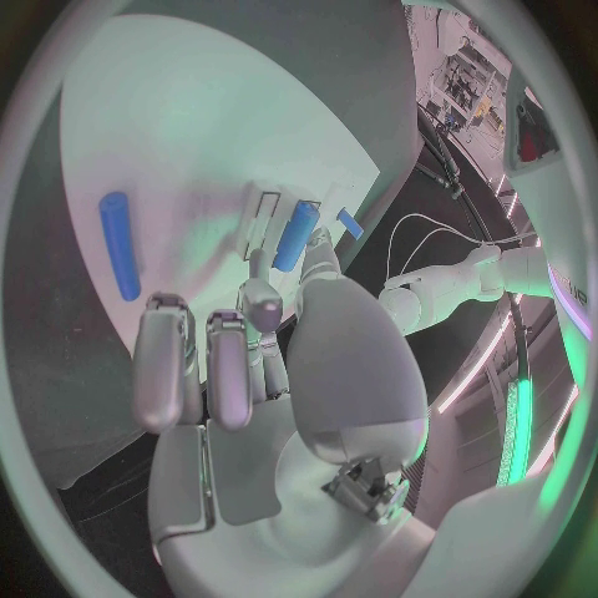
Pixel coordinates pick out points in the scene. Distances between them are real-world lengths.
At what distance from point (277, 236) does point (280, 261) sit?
0.95 inches

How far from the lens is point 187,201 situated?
82 millimetres

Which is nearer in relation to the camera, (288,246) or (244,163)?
(244,163)

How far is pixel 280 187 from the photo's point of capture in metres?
0.131

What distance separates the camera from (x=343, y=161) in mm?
166

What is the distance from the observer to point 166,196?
7.0 cm

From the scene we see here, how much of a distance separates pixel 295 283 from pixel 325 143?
0.686 feet

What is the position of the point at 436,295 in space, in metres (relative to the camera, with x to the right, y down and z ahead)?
(0.322, -0.003, 0.294)

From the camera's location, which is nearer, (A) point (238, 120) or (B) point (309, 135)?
(A) point (238, 120)

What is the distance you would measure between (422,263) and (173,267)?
76.9 cm

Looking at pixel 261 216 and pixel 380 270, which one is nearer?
pixel 261 216

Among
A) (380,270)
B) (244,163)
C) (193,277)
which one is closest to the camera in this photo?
(244,163)

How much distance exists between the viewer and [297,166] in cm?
12.8

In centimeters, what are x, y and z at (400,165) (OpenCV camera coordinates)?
(28.2, -28.0, 33.4)

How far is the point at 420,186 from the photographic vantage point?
505 mm

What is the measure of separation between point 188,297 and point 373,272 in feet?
2.309

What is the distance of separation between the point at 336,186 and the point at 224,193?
0.499 ft

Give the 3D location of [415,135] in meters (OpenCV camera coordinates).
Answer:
(0.311, -0.332, 0.279)

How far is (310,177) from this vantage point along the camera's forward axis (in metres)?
0.149

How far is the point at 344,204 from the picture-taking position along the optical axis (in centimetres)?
24.4

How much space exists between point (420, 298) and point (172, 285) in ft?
1.400

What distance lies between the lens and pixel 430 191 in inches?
19.20

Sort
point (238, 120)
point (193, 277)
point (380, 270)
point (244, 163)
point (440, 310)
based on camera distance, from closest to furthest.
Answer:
point (238, 120) → point (244, 163) → point (193, 277) → point (440, 310) → point (380, 270)
